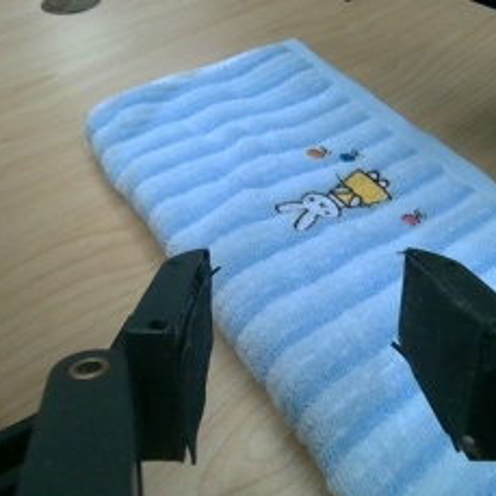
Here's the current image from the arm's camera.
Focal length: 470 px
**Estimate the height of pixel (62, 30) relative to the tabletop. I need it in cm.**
0.0

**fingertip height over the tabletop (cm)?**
7.2

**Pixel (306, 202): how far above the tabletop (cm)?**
1.6

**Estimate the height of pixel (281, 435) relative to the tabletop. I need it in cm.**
0.0

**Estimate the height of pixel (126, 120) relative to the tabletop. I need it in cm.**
2.1

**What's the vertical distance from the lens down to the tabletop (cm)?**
16.5

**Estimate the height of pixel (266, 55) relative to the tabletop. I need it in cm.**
2.2

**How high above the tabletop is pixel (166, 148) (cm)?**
1.8

